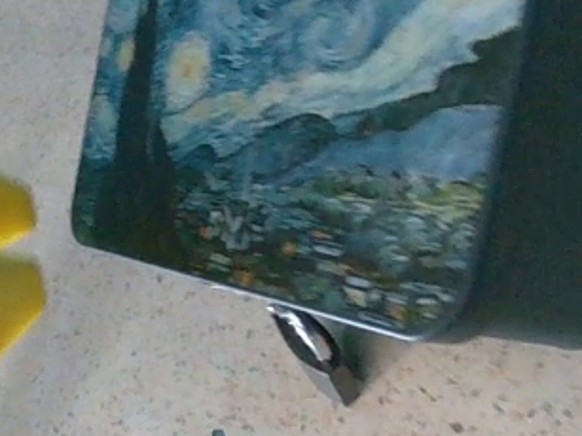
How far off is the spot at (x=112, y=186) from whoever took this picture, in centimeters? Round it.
25 centimeters
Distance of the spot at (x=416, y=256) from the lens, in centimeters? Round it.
16 centimeters
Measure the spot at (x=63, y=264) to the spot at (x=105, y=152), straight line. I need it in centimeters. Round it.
19 centimeters
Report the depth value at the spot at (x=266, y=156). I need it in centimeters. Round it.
20 centimeters
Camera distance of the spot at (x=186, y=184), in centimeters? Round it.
22 centimeters
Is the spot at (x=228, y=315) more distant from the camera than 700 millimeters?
nope
